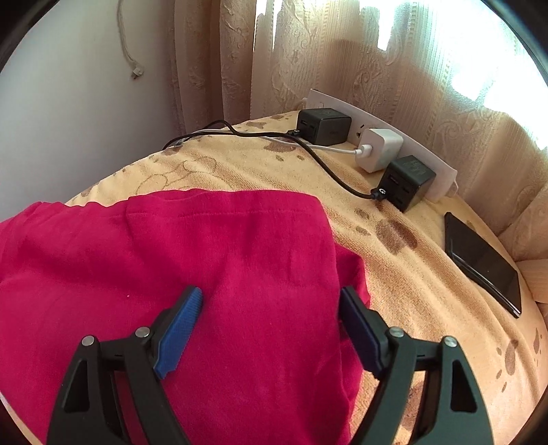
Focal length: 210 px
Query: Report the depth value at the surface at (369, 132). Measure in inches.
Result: 7.1 inches.
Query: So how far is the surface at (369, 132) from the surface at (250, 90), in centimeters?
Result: 35.6 centimeters.
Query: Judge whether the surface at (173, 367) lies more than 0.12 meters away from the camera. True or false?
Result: False.
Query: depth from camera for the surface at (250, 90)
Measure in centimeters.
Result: 40.9 centimeters.
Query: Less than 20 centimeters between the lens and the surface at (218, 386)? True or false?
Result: True.
